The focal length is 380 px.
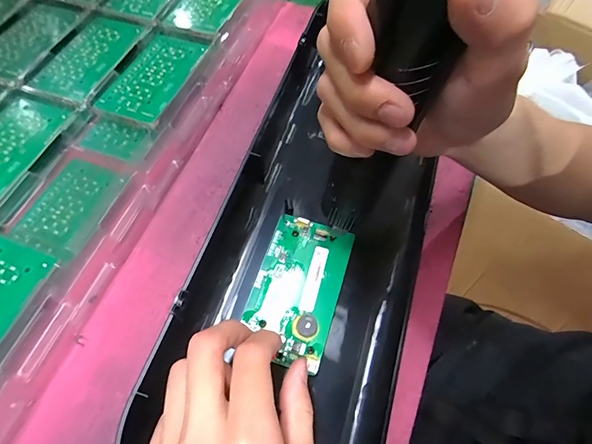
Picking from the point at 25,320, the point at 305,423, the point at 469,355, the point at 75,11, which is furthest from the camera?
the point at 469,355

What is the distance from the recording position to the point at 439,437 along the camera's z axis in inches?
14.96

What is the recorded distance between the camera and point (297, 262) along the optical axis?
28.5 centimetres

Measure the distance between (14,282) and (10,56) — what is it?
232 mm

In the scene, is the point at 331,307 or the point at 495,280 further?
the point at 495,280

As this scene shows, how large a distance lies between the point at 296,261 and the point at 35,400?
189 millimetres

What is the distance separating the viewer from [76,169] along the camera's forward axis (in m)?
0.318

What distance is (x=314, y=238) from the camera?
293 millimetres

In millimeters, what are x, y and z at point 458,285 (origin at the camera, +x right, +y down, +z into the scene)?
(294, 116, 695)

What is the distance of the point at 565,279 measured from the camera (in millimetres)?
604

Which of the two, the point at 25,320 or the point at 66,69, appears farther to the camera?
the point at 66,69

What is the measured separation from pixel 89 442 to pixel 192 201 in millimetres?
178

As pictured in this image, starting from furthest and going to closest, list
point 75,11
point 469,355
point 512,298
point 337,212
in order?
point 512,298 > point 469,355 > point 75,11 > point 337,212

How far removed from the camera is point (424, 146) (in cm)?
21.8

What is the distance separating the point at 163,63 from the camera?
1.165 ft

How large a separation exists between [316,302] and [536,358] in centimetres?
29.4

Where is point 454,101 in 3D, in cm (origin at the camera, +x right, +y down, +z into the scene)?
(6.9, -5.3, 16.8)

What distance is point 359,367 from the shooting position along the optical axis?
0.262 metres

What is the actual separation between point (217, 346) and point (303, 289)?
0.098 meters

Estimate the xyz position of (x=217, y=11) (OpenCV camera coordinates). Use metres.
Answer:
(-0.079, -0.211, 0.388)

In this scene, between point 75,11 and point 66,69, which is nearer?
point 66,69

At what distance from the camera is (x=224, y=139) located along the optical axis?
0.348 meters

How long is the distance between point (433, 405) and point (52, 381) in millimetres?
353
